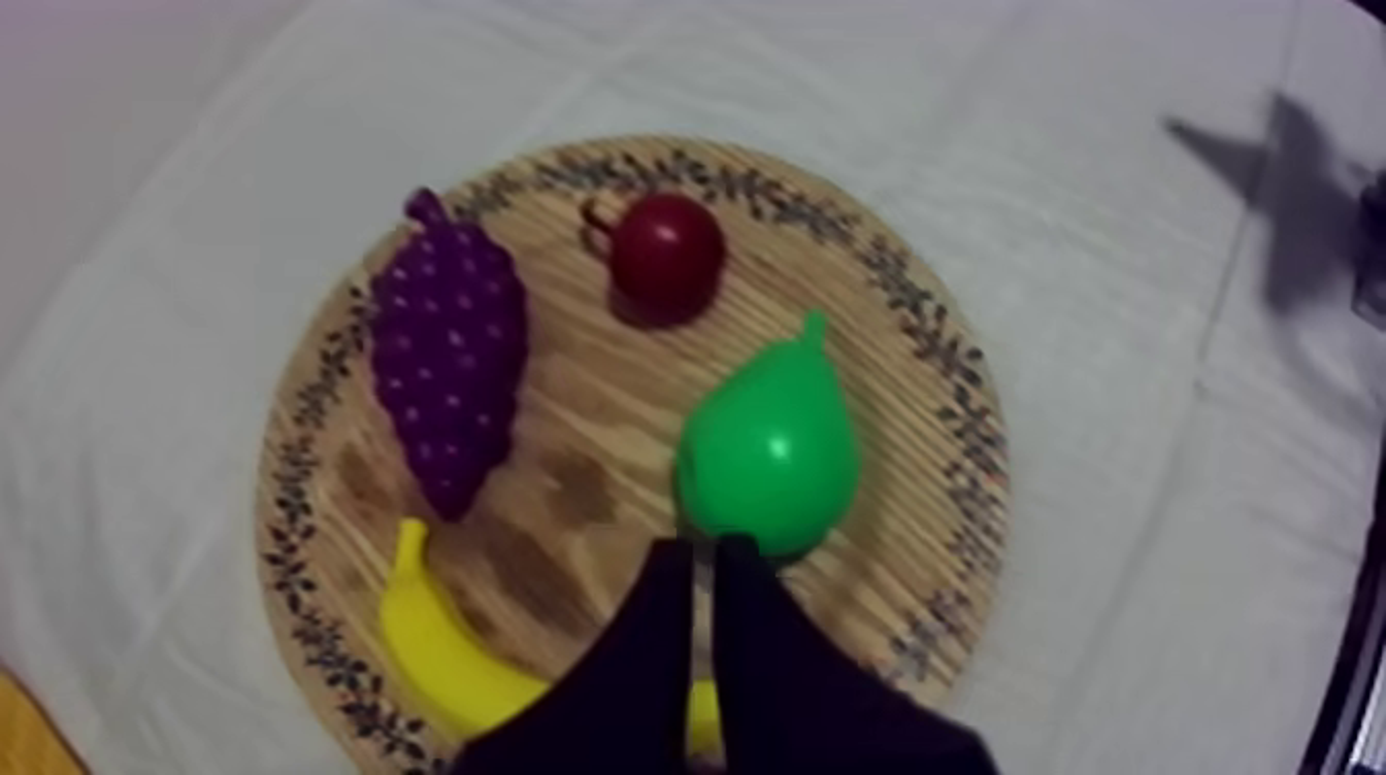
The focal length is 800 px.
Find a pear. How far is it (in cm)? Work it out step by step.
Pixel: (768, 460)
Opposite edges: (741, 367), (789, 557)
Apparent span = √((789 - 741)² + (557 - 367)²) = 196 px
Actual span ≈ 7.1 cm
Depth = focal length × actual span / apparent span = 800 × 7.1 / 196 = 29.0 cm
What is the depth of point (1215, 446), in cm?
31.7
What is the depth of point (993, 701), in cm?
28.7
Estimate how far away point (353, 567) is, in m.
0.316
